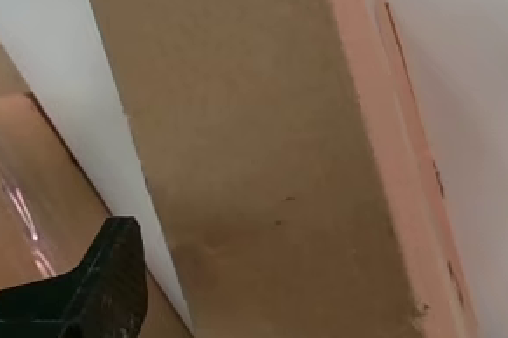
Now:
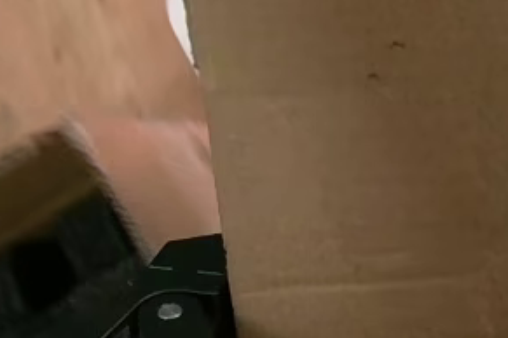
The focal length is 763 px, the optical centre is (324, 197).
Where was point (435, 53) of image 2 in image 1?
moved
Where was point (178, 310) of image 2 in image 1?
on the gripper
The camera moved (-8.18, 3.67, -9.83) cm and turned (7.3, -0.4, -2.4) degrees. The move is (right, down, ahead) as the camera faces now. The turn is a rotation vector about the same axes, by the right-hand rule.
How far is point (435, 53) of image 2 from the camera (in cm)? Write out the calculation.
Same point in image 1: it moved, so can't triangulate
Depth ≈ 11.7 cm
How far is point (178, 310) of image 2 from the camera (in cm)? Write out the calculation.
Same point in image 1: it moves with the camera, so can't triangulate
Depth ≈ 12.7 cm
